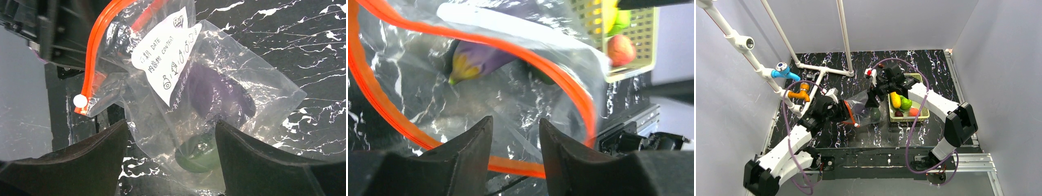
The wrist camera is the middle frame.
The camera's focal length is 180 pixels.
How much left-right adjustment before the fingers are lined up with the purple plastic eggplant @ (480,61), in inches? Use signs: + is right.
-1.6
How far must the end effector move forward until its tips are level with the purple plastic eggplant @ (480,61), in inches?
3.1
